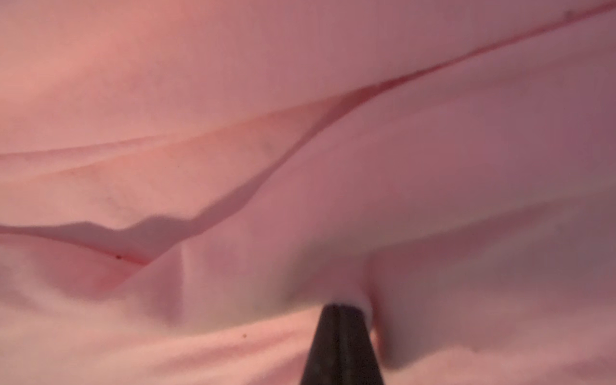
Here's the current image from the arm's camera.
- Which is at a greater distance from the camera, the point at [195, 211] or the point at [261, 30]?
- the point at [195, 211]
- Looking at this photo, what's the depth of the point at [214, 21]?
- 66 millimeters
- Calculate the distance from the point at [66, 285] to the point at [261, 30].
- 98 millimeters
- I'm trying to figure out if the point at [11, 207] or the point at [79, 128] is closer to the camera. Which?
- the point at [79, 128]
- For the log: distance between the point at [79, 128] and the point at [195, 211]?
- 35 millimeters
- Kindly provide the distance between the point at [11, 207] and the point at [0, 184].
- 8 millimeters
